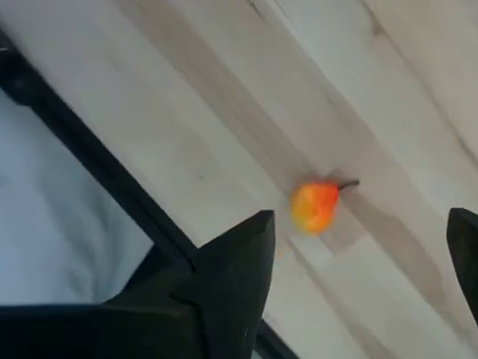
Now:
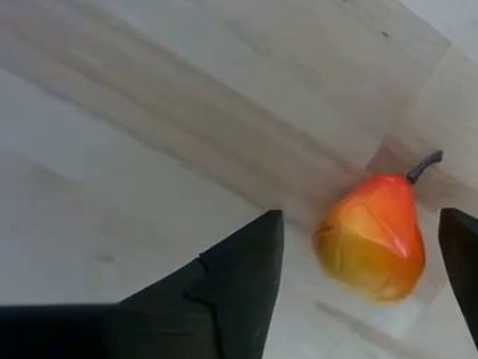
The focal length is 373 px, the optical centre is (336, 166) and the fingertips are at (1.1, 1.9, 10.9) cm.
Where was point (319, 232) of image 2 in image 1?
[290, 195]
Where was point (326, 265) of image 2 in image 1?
[289, 208]
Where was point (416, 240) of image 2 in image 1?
[330, 212]
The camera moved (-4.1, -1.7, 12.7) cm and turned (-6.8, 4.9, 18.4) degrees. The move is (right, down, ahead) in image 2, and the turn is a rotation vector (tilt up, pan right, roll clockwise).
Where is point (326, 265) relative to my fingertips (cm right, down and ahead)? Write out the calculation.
Same point in image 1: (289, 208)
Lens distortion: small
Without the rotation = (289, 208) rotated by (6.8, -4.9, -18.4) degrees = (266, 182)
Parallax in y = 182 - 265 = -83 px
Pixels from centre = 182 - 166 = 16 px
Depth = (focal length * move down - pixels from centre * move ahead) / parallax = (373 * (-1.7) - 16 * 12.7) / (-83) = (-634.1 - 203.2) / (-83) = -837.3 / (-83) = 10.1 cm
Right of the camera = (x - centre x) * depth / focal length = (326 - 336) * 10.1 / 373 = -0.3 cm
Down from the camera = (y - centre y) * depth / focal length = (265 - 166) * 10.1 / 373 = 2.7 cm
From the fingertips = (right, down, depth) - fingertips = (-0.3, 2.7, 10.1) - (1.1, 1.9, 10.9) = (-1.4, 0.8, -0.8) cm
Between the fingers? yes
